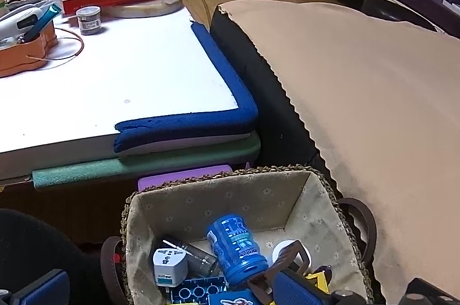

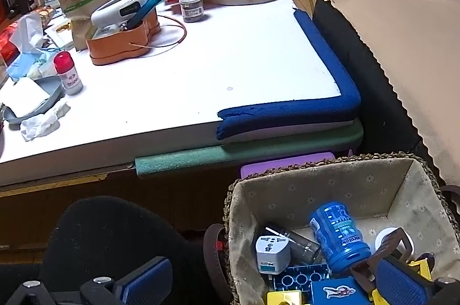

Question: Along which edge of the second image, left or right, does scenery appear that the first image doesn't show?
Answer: left

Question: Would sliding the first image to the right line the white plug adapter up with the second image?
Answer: yes

